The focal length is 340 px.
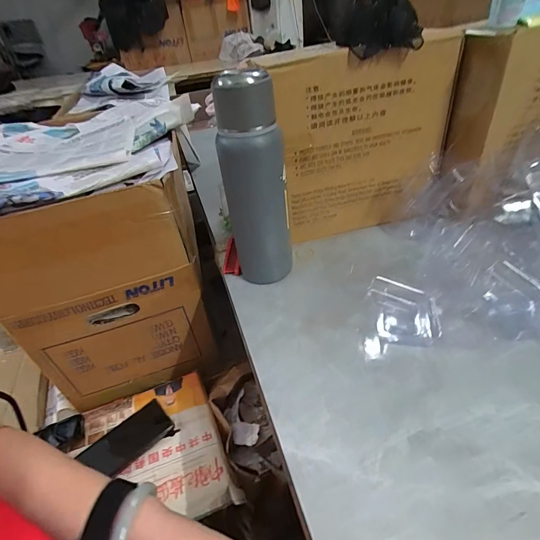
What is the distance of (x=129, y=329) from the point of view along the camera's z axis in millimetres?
628

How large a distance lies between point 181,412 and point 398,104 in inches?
25.66

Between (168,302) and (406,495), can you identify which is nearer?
(406,495)

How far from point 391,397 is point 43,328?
554 mm

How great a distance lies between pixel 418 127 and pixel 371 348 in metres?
0.350

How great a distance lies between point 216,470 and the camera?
1.852ft

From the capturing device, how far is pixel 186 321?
2.172 feet

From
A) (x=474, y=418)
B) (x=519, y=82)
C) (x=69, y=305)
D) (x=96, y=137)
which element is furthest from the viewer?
(x=96, y=137)

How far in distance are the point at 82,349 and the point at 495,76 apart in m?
0.777

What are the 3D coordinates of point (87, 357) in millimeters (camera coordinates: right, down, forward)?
(-344, 165, 633)

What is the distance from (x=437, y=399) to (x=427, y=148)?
0.387 m

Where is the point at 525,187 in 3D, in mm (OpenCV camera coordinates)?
(348, -112, 457)

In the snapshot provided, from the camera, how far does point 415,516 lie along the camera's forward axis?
0.876ft

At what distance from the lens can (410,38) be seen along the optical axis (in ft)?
1.402

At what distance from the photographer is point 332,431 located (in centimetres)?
32.6

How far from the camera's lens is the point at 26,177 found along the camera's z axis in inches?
21.14

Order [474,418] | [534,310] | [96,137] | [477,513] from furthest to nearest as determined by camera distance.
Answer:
[96,137] → [534,310] → [474,418] → [477,513]

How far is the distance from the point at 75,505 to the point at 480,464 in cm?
33.6

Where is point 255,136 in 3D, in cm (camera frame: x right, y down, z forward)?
(-1.6, -15.1, 38.0)

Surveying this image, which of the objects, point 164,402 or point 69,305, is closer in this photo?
point 69,305

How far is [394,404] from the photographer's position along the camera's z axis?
13.41 inches

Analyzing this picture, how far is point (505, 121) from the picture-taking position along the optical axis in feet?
1.570

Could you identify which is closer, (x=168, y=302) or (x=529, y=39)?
(x=529, y=39)
